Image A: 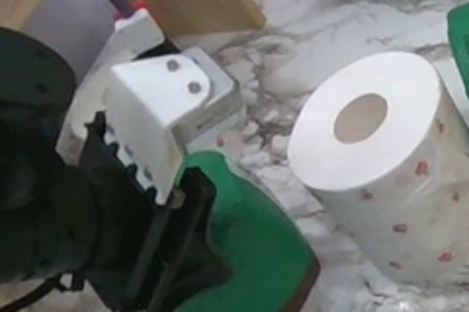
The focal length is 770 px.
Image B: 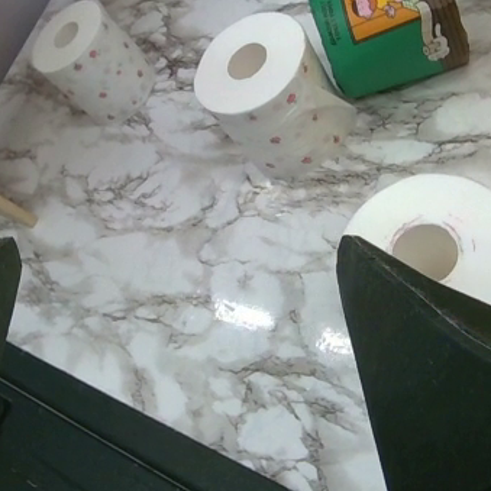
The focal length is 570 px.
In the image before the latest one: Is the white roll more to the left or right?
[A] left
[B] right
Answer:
B
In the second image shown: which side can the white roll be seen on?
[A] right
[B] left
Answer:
B
